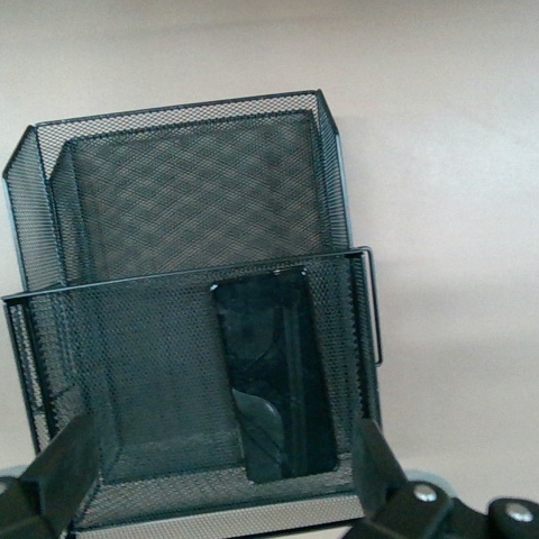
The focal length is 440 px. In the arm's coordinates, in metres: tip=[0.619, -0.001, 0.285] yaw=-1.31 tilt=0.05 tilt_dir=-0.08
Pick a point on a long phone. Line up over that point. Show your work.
Long phone: at (273, 389)
Going straight down, the gripper lands at: (237, 341)
Offset right in the image ≈ 0.025 m
Offset up in the image ≈ -0.036 m
Image right, in the arm's axes = (cos(yaw), sin(yaw)) = (cos(-1.31), sin(-1.31)) = (0.258, -0.966)
Image up, in the arm's axes = (-sin(yaw), cos(yaw)) = (0.966, 0.258)
Move = offset right × image right + offset up × image up = 0.025 × (0.258, -0.966) + (-0.036) × (0.966, 0.258) = (-0.028, -0.033) m
New position = tip + move = (0.619, -0.001) + (-0.028, -0.033) = (0.591, -0.034) m
Length of the move = √((-0.028)² + (-0.033)²) = 0.043 m
Lined up to begin with (within 0.02 m)? 0.043 ≥ 0.02, so no
